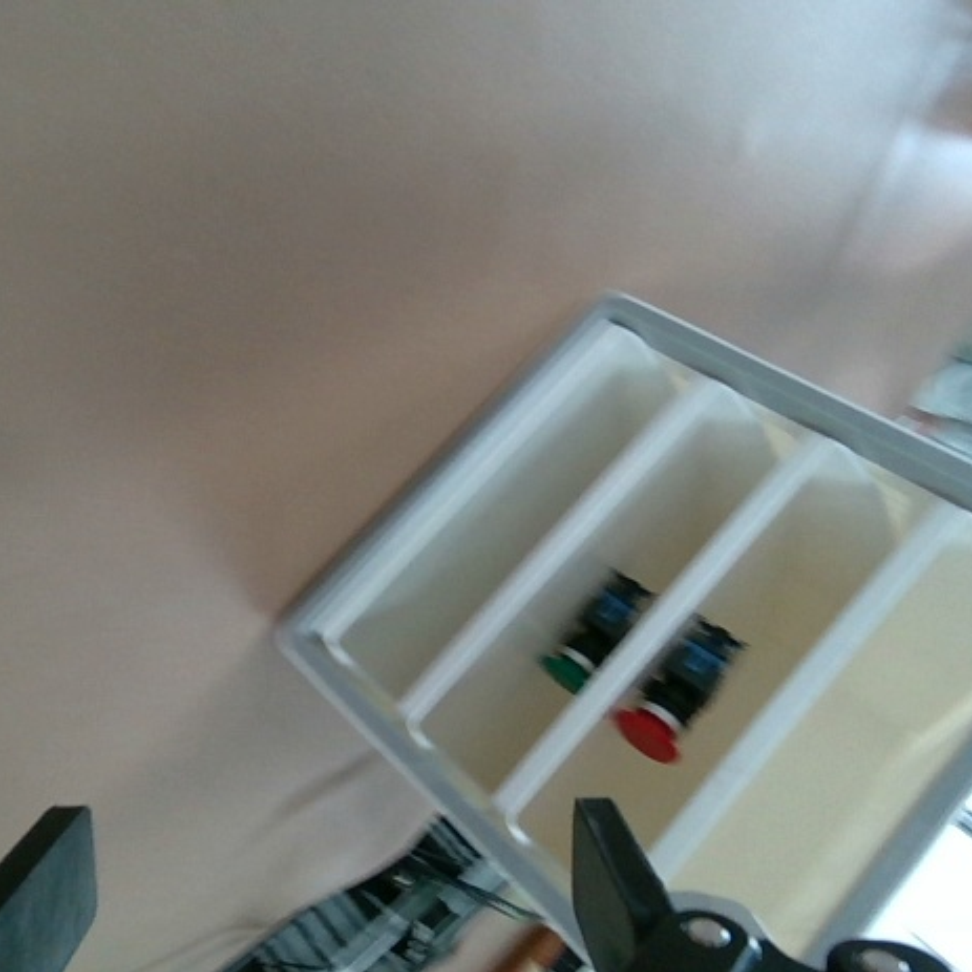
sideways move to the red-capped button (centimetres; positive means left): -15.0
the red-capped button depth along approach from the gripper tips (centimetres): 26.6
